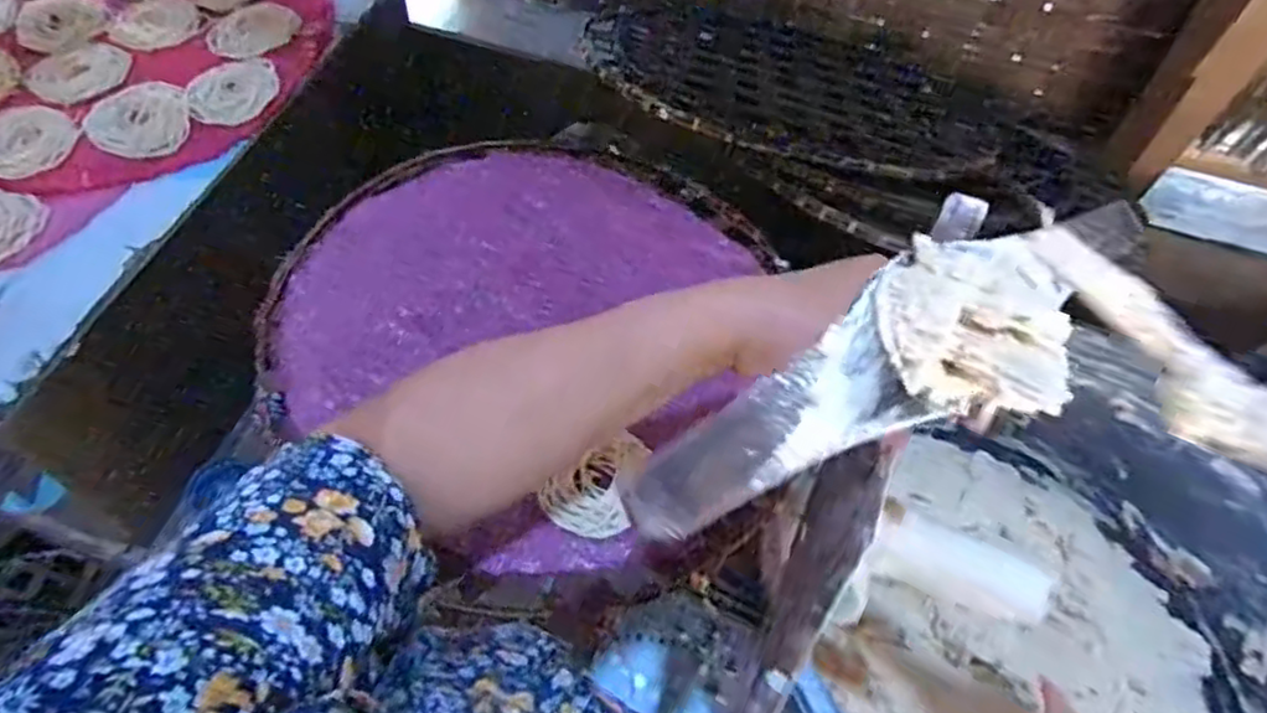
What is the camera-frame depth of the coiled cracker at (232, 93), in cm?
66.3
